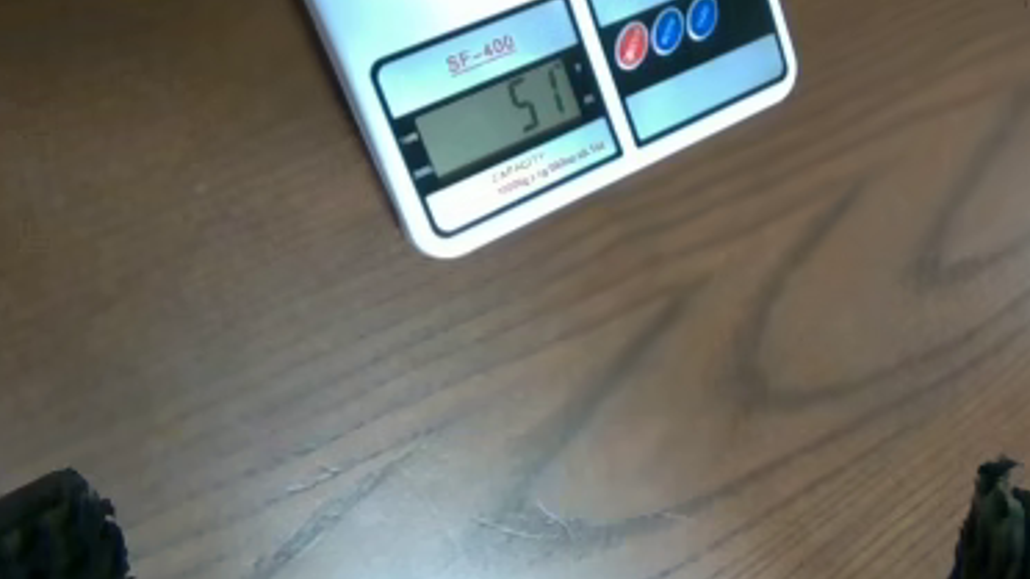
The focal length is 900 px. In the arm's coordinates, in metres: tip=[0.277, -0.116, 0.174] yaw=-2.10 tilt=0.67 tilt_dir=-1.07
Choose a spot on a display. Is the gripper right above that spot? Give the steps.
Display: at (521, 106)
Where the gripper would land: (306, 391)
Error right in the picture ≈ 0.058 m
Error up in the picture ≈ 0.086 m
Picture right, in the arm's axes = (cos(yaw), sin(yaw)) = (cos(-2.10), sin(-2.10)) = (-0.505, -0.863)
Picture up, in the arm's axes = (-sin(yaw), cos(yaw)) = (0.863, -0.505)
Move = error right × picture right + error up × picture up = 0.058 × (-0.505, -0.863) + 0.086 × (0.863, -0.505) = (0.045, -0.093) m
New position = tip + move = (0.277, -0.116) + (0.045, -0.093) = (0.322, -0.209) m
Distance to move = √(0.045² + (-0.093)²) = 0.103 m
Lined up (within 0.02 m)? 0.103 ≥ 0.02, so no
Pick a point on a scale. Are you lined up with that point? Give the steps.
Scale: at (546, 9)
Where the gripper would land: (306, 391)
Error right in the picture ≈ 0.064 m
Error up in the picture ≈ 0.116 m
Picture right, in the arm's axes = (cos(yaw), sin(yaw)) = (cos(-2.10), sin(-2.10)) = (-0.505, -0.863)
Picture up, in the arm's axes = (-sin(yaw), cos(yaw)) = (0.863, -0.505)
Move = error right × picture right + error up × picture up = 0.064 × (-0.505, -0.863) + 0.116 × (0.863, -0.505) = (0.068, -0.114) m
New position = tip + move = (0.277, -0.116) + (0.068, -0.114) = (0.345, -0.230) m
Distance to move = √(0.068² + (-0.114)²) = 0.133 m
Lined up (within 0.02 m)? 0.133 ≥ 0.02, so no
